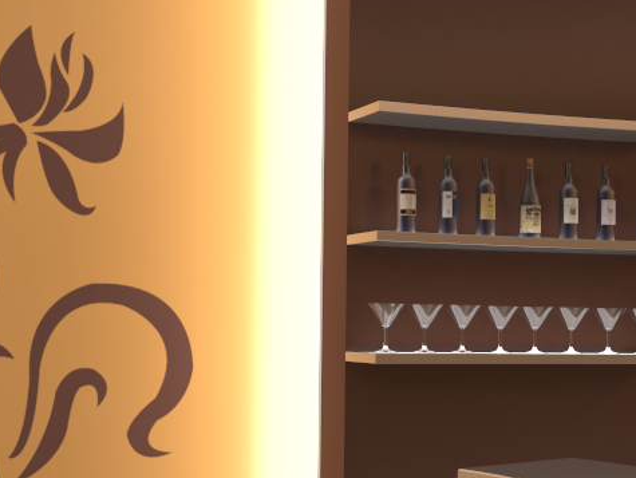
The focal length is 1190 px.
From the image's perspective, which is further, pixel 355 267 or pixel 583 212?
pixel 583 212

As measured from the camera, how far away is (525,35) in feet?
15.2

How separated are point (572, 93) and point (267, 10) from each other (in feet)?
4.35

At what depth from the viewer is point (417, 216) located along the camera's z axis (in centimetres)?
443

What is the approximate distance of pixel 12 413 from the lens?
14.5 feet

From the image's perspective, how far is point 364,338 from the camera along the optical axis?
170 inches

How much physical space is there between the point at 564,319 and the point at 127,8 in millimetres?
2081

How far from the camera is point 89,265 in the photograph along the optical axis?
4.60 metres

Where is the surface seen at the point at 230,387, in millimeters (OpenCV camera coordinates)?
(-360, 615, 4882)

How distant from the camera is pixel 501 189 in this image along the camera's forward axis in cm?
456

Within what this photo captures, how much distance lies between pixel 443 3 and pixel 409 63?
28cm

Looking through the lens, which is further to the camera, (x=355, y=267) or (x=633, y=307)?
(x=633, y=307)

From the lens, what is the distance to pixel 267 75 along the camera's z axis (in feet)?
16.6

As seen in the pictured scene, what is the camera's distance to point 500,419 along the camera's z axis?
450 centimetres

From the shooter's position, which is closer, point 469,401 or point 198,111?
point 469,401

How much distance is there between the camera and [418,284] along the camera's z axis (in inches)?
174

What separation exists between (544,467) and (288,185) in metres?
2.05

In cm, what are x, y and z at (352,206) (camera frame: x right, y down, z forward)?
(13, -11, 433)

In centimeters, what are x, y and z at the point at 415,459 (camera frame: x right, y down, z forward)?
(36, 82, 437)

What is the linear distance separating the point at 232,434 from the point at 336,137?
1329 millimetres

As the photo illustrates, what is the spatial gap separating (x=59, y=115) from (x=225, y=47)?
784 mm
